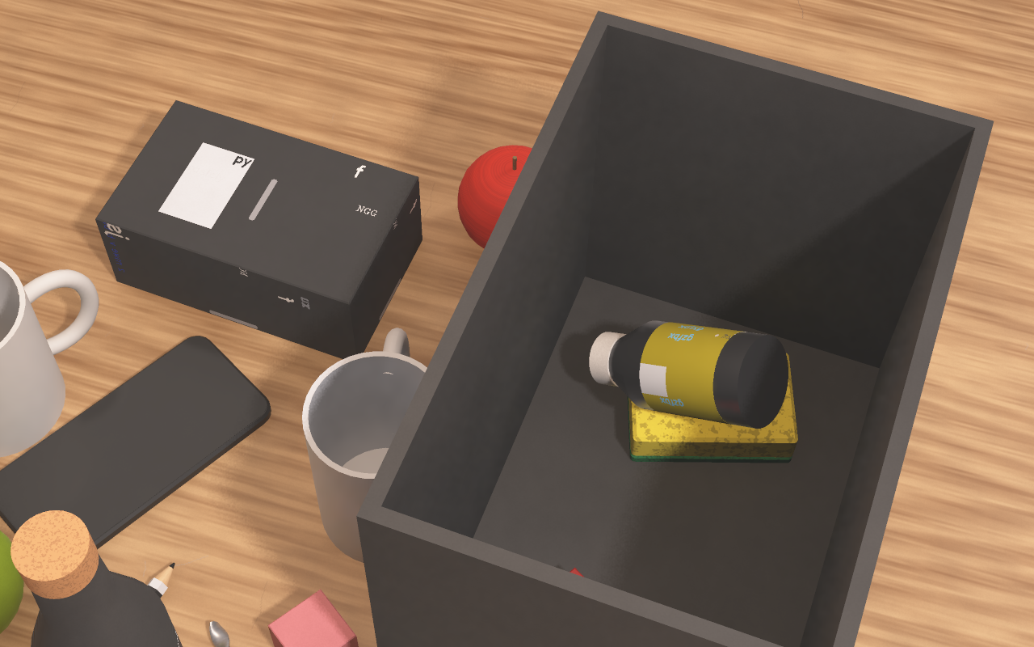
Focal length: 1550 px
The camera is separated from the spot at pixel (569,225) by 844 mm.
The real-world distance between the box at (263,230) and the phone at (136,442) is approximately 140 mm.
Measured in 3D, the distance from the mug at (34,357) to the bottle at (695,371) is 359 mm.
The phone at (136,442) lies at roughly 877 mm from the camera.
